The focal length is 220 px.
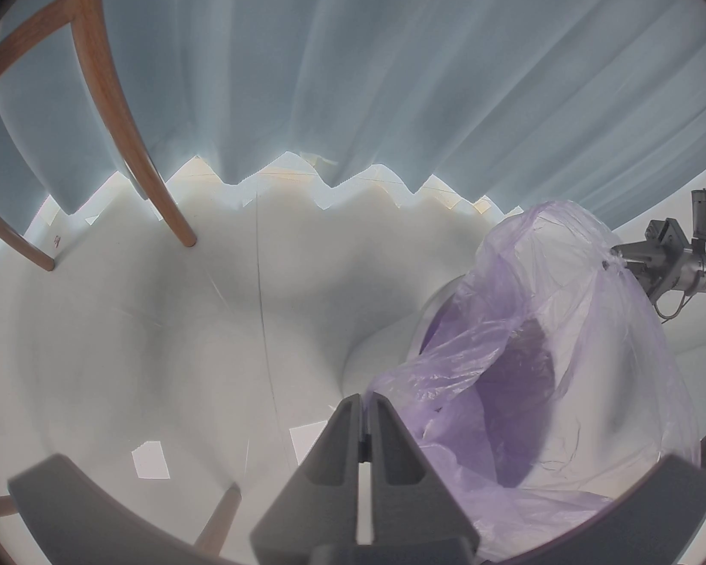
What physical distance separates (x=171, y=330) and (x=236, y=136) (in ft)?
1.007

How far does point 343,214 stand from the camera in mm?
462

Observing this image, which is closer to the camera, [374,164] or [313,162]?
[313,162]

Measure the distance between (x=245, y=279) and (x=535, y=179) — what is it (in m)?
0.788

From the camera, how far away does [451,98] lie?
0.305 metres

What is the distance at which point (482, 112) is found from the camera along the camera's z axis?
289 millimetres

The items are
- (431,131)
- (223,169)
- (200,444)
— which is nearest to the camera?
(200,444)

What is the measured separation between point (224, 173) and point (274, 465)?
0.459 meters

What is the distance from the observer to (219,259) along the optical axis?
0.344 metres

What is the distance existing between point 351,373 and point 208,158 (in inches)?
17.87

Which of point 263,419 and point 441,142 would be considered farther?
point 441,142

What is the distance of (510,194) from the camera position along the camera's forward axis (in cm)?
57.6

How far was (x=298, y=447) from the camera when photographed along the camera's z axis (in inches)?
10.91

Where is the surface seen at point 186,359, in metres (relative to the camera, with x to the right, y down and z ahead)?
(-0.248, 0.113, 0.274)

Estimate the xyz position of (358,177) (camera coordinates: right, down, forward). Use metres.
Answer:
(0.013, -0.260, 0.520)

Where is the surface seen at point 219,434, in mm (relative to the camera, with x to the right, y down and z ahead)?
(-192, 214, 249)

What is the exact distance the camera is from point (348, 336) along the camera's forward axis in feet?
1.229

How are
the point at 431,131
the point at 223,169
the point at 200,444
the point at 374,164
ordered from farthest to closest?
the point at 374,164 > the point at 431,131 > the point at 223,169 > the point at 200,444

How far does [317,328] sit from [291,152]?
36.7cm

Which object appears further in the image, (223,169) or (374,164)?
(374,164)

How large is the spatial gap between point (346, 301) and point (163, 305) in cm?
31.0

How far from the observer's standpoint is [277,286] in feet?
1.191

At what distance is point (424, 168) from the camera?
1.456ft
